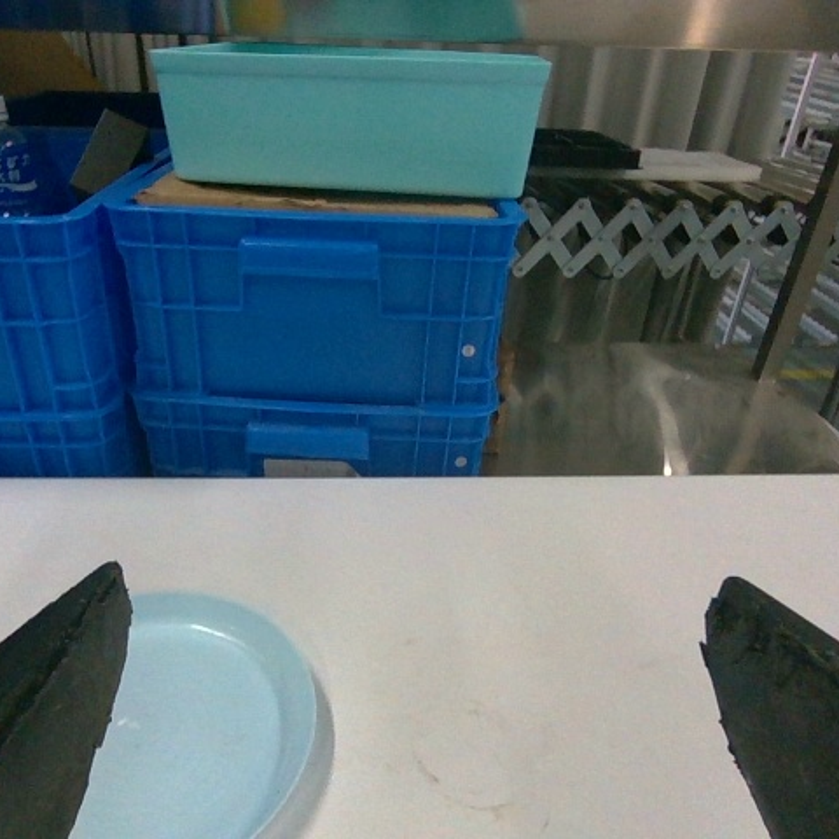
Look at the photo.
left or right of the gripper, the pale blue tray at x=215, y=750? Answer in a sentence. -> For alignment with the pale blue tray at x=215, y=750, the direction of travel is left.
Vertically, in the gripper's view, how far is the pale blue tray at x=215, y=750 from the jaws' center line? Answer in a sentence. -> In the gripper's frame, the pale blue tray at x=215, y=750 sits relative to its pointing line, up or down, at 9.6 in down.
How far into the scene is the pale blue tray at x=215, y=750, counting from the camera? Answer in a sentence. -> The distance from the camera to the pale blue tray at x=215, y=750 is 13.9 in.
